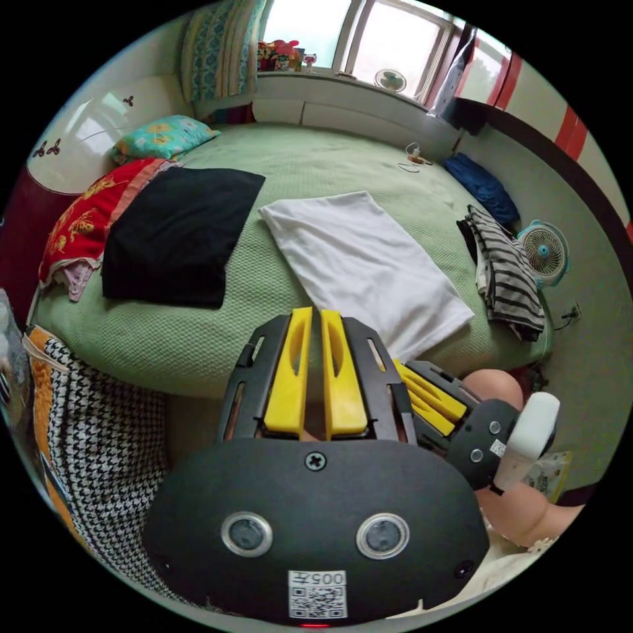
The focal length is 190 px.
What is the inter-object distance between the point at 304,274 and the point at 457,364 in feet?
1.288

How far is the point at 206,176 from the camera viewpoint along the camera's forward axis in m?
0.359

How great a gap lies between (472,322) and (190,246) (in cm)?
64.2

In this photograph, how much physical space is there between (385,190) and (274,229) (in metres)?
0.459

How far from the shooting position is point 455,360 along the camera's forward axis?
34.8 centimetres

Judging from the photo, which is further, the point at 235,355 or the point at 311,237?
the point at 311,237

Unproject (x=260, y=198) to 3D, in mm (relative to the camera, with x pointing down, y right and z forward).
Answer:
(-328, -158, 416)

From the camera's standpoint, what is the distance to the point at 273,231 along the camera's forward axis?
37.5cm

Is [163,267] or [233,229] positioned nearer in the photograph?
[163,267]

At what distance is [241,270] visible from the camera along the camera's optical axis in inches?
13.14

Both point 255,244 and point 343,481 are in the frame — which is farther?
point 255,244

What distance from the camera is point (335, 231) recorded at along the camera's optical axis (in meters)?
0.408

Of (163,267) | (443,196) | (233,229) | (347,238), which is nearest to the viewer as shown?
(163,267)

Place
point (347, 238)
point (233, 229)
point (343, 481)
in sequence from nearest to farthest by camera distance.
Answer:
point (343, 481)
point (233, 229)
point (347, 238)

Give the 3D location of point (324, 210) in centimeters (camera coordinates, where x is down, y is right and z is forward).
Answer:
(-29.1, 1.1, 43.5)

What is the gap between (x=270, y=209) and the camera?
387 millimetres

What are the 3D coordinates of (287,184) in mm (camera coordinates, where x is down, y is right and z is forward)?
(-407, -98, 462)

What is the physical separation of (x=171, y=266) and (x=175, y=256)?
22 mm

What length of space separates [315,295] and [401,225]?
0.363 meters

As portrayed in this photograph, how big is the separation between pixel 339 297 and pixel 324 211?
0.848 feet

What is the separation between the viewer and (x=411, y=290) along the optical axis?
0.354 meters

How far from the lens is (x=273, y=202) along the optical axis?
0.415 metres

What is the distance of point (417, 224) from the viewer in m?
0.487
